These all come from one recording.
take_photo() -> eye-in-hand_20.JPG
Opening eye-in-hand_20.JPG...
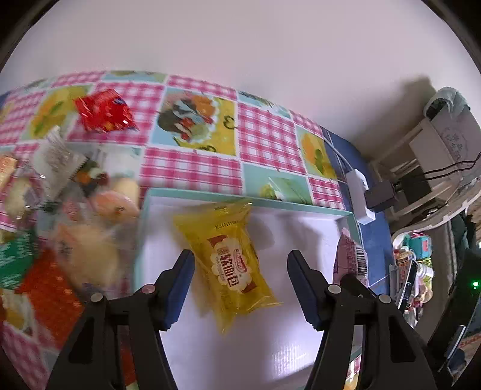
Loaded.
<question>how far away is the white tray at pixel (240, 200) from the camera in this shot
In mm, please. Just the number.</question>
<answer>183</answer>
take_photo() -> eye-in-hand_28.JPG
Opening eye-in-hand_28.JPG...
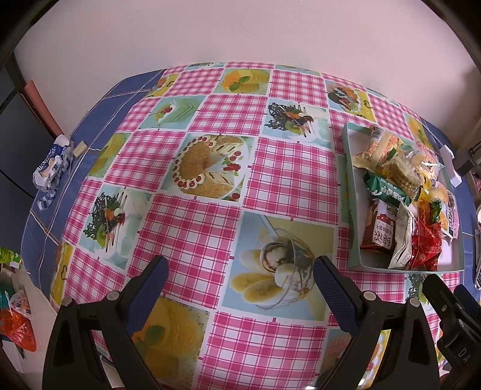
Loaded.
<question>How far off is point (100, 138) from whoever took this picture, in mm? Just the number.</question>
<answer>319</answer>
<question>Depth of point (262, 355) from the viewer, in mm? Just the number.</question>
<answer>146</answer>
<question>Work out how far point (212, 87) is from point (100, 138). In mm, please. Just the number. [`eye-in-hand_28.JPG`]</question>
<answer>289</answer>
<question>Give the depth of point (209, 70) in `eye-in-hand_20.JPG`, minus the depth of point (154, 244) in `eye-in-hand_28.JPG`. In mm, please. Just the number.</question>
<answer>51</answer>
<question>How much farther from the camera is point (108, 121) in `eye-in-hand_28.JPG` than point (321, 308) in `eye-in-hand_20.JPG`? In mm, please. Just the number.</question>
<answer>283</answer>
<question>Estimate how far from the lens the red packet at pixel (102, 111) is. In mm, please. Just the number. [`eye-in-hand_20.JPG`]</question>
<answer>138</answer>
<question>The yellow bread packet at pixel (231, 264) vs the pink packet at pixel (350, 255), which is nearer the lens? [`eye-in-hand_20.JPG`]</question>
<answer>yellow bread packet</answer>
